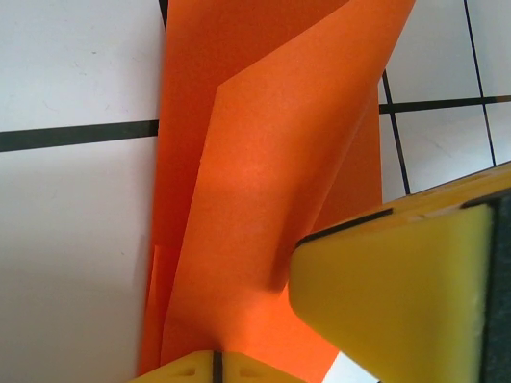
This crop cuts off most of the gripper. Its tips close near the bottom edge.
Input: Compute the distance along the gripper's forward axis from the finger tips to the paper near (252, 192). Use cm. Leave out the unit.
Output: 0.9
